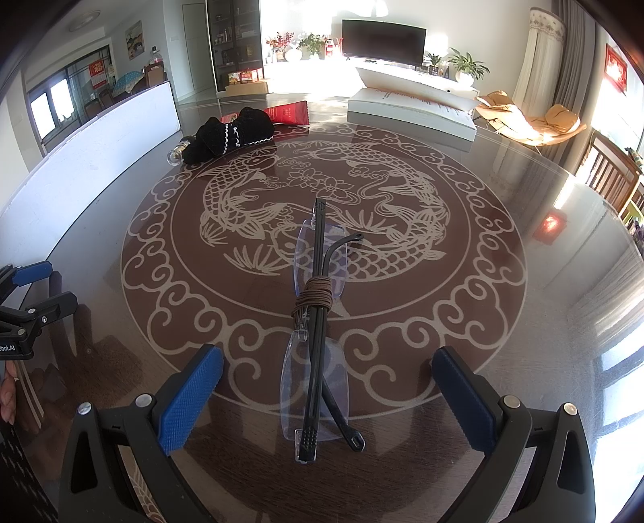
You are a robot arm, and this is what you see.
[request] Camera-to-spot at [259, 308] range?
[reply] 128 mm
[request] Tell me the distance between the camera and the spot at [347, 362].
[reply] 111 mm
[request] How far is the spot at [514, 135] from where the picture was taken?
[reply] 1178 mm
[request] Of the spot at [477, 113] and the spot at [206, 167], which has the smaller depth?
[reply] the spot at [206, 167]
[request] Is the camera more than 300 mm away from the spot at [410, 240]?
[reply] no
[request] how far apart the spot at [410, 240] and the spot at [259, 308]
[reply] 104 mm
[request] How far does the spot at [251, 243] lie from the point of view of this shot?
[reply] 155 mm
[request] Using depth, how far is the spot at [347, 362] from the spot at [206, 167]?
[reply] 236 mm
